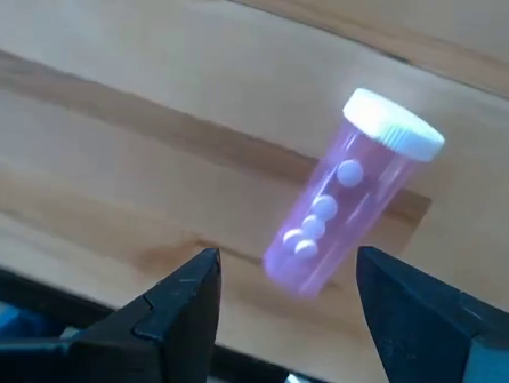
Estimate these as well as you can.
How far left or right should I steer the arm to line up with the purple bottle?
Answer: right 0.018 meters
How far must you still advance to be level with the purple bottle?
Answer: 0.015 meters
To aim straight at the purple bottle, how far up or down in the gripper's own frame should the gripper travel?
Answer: up 0.014 meters
